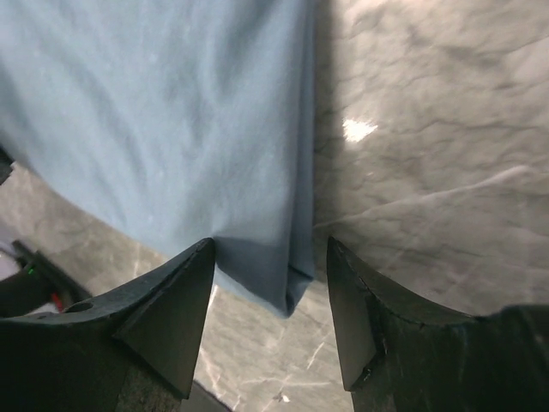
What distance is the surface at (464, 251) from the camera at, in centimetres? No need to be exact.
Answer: Maybe 12 centimetres.
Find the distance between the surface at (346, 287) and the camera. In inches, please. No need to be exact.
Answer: 4 inches or so.
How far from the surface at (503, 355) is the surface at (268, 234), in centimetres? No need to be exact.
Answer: About 11 centimetres apart.
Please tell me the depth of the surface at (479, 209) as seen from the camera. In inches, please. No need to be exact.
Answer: It's about 4 inches away.
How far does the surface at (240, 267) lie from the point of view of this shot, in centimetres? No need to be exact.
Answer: It's about 15 centimetres away.
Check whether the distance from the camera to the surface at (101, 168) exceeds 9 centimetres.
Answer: Yep.
